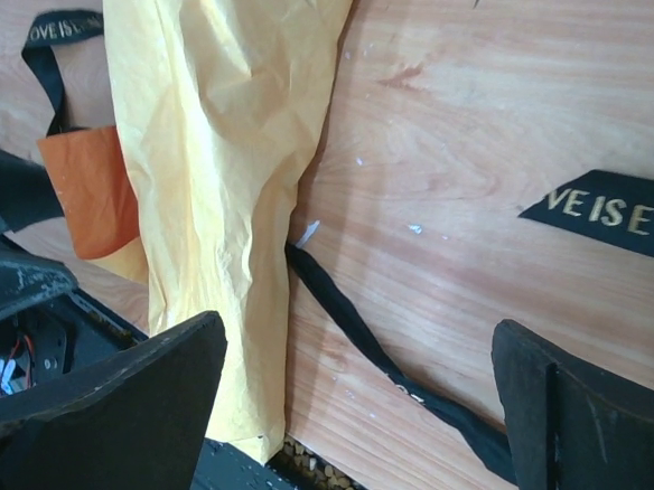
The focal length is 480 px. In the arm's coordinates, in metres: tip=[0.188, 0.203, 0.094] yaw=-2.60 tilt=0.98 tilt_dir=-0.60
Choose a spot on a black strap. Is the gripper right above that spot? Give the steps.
Black strap: pixel (65, 27)
Where the gripper would land: (458, 301)
Offset right in the image ~ -0.330 m
Offset up in the image ~ 0.207 m
Image right, in the arm's axes = (cos(yaw), sin(yaw)) = (cos(-2.60), sin(-2.60)) = (-0.857, -0.516)
Image up, in the arm's axes = (-sin(yaw), cos(yaw)) = (0.516, -0.857)
Move = offset right * image right + offset up * image up = -0.330 * (-0.857, -0.516) + 0.207 * (0.516, -0.857) = (0.390, -0.007) m
Target = tip + move = (0.188, 0.203) + (0.390, -0.007) = (0.578, 0.196) m
Distance to move = sqrt(0.390**2 + (-0.007)**2) = 0.390 m
Lined up (within 0.02 m)? 0.390 >= 0.02, so no
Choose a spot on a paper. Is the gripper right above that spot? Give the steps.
Paper: pixel (221, 64)
Where the gripper would land: (458, 301)
Offset right in the image ~ -0.079 m
Offset up in the image ~ 0.103 m
Image right, in the arm's axes = (cos(yaw), sin(yaw)) = (cos(-2.60), sin(-2.60)) = (-0.857, -0.516)
Image up, in the arm's axes = (-sin(yaw), cos(yaw)) = (0.516, -0.857)
Move = offset right * image right + offset up * image up = -0.079 * (-0.857, -0.516) + 0.103 * (0.516, -0.857) = (0.121, -0.048) m
Target = tip + move = (0.188, 0.203) + (0.121, -0.048) = (0.309, 0.155) m
Distance to move = sqrt(0.121**2 + (-0.048)**2) = 0.130 m
Lined up (within 0.02 m)? 0.130 >= 0.02, so no
